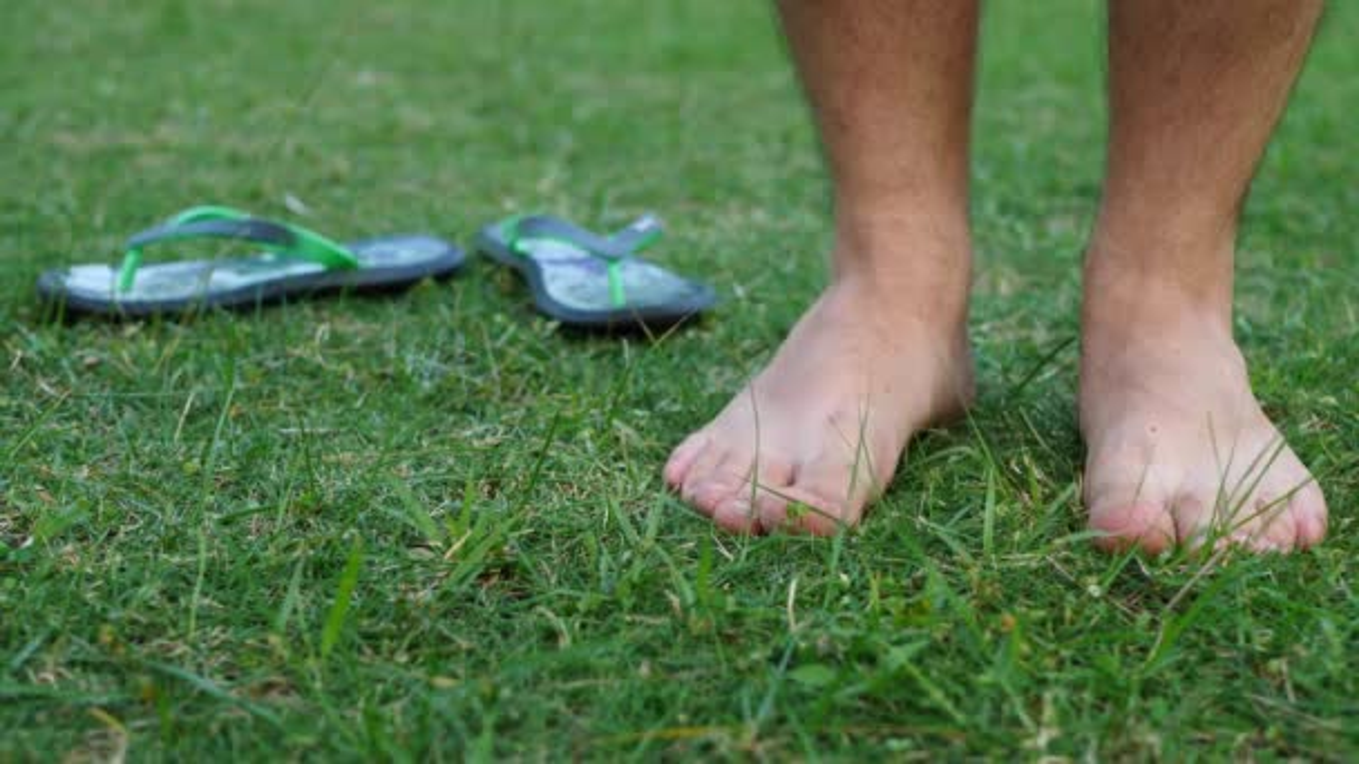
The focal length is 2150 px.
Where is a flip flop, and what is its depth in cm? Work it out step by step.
Position in the image: (244, 273)
Edge pixels: (39, 282), (463, 255)
Span in pixels = √((463 - 39)² + (282 - 255)²) = 425 px
Real span ≈ 26.0 cm
Distance = focal length × real span / span in pixels = 2150 × 26.0 / 425 = 131.5 cm
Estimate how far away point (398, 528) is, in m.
0.99
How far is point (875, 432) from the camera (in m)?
1.04
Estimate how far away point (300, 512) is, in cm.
100.2
